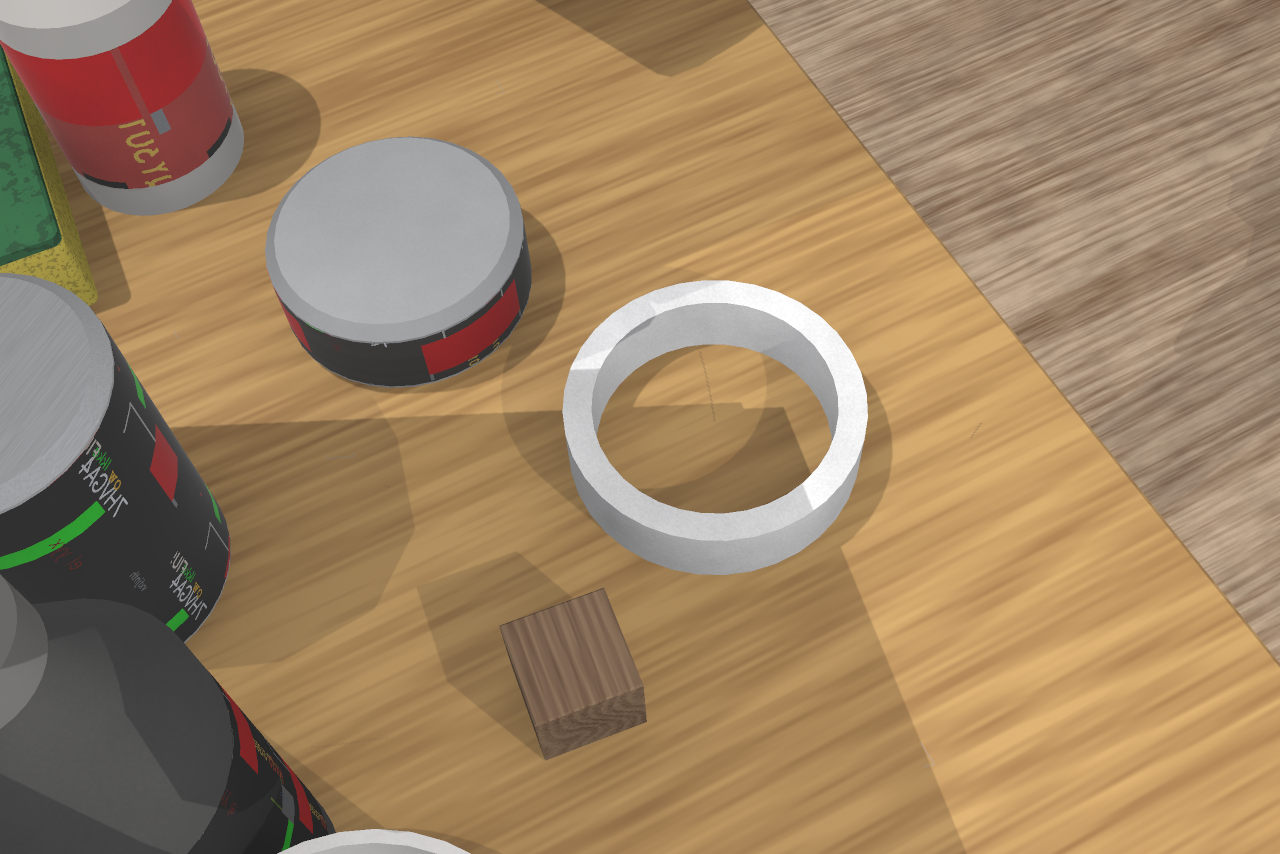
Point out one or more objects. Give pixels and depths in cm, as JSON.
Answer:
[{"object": "cube", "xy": [575, 673], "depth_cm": 38.1}]

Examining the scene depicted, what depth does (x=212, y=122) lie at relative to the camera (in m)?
0.494

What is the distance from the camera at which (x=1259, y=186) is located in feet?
5.172

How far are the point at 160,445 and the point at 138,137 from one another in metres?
0.148

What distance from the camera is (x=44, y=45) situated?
1.431 feet

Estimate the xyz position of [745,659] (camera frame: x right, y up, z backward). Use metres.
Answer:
(0.031, -0.069, -0.414)

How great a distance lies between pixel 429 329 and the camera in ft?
1.441

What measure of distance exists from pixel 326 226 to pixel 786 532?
180mm

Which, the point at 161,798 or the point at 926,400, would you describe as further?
the point at 926,400

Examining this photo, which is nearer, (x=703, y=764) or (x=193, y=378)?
(x=703, y=764)

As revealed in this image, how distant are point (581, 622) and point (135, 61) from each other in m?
0.234

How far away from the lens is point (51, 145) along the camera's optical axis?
52.7 centimetres

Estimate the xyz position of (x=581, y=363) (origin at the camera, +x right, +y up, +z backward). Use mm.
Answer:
(-18, 20, -440)

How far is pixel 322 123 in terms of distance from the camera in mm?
528

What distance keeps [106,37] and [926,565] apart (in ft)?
0.994

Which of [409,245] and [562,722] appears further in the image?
[409,245]

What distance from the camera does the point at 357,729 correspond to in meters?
0.407

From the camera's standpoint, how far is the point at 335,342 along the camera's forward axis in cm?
44.4
